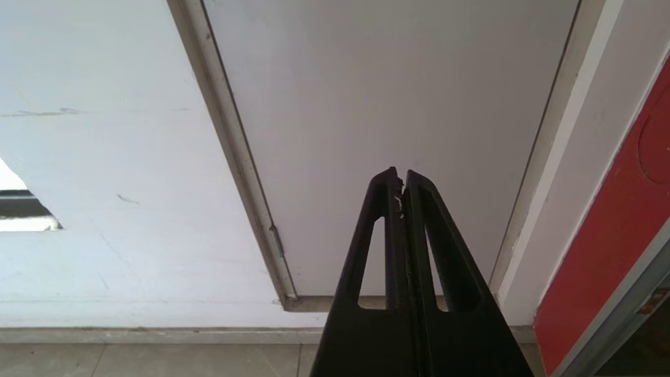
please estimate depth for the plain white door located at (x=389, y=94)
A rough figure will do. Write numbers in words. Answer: Twenty-six inches.
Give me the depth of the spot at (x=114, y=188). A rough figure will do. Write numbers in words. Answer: Thirty-two inches.
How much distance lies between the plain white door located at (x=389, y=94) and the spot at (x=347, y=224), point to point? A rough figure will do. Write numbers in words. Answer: Thirteen inches.
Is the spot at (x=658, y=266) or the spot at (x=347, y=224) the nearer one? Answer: The spot at (x=658, y=266).
